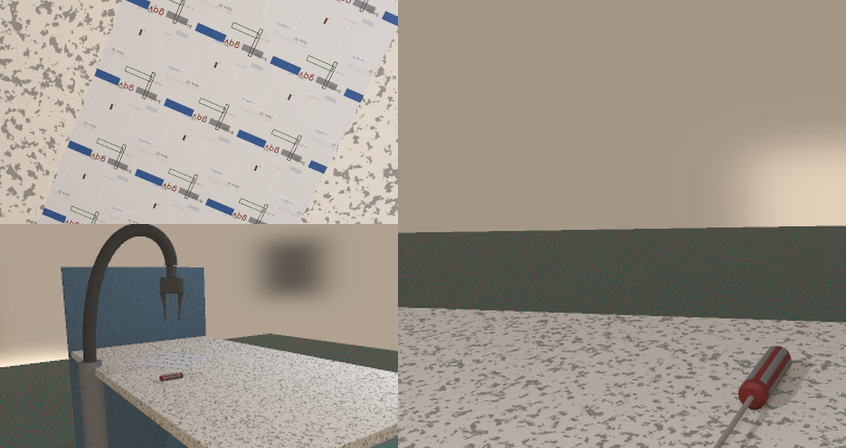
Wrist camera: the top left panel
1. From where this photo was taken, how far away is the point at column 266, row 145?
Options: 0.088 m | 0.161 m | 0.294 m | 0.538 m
0.294 m
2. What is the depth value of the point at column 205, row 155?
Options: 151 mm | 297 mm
297 mm
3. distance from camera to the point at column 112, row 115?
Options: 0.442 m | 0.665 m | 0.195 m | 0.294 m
0.294 m
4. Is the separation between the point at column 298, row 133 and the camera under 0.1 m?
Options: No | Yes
No
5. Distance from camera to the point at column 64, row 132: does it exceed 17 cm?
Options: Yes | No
Yes
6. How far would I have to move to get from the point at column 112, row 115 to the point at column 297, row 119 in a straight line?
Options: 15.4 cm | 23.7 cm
15.4 cm
